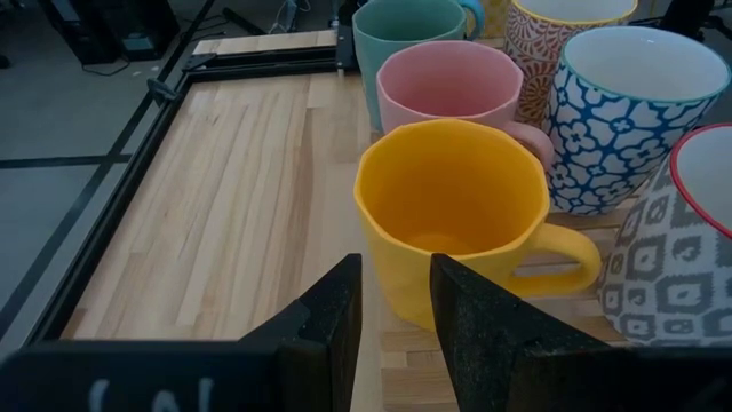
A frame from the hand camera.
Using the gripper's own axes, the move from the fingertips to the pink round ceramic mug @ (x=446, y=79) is 44 millimetres right, 53 millimetres up and 179 millimetres forward.
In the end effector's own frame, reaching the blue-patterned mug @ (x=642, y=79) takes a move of 158 millimetres right, 54 millimetres up and 144 millimetres forward.
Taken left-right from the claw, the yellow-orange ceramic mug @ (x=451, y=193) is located 39 millimetres right.
